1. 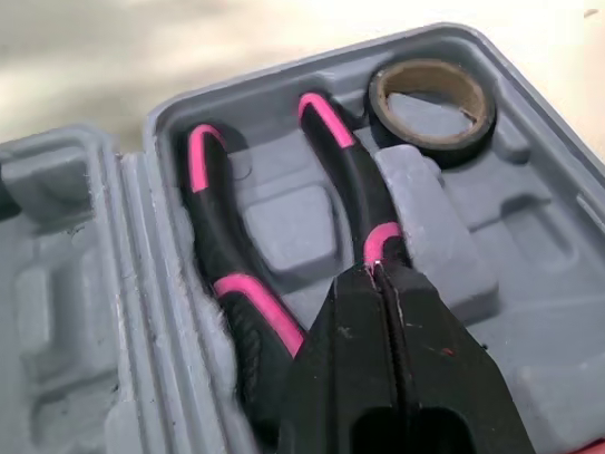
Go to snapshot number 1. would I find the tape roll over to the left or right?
right
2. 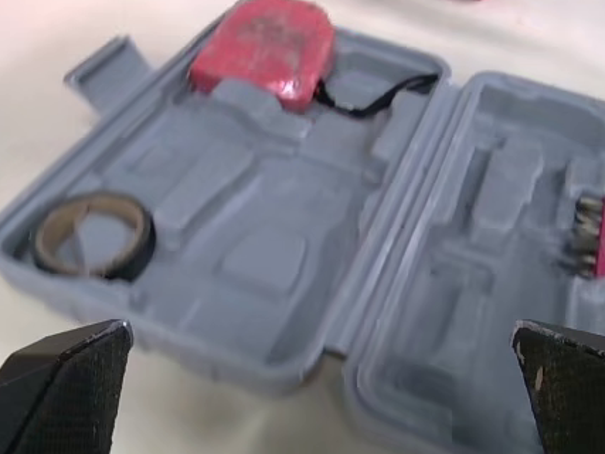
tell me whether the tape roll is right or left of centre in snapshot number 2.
left
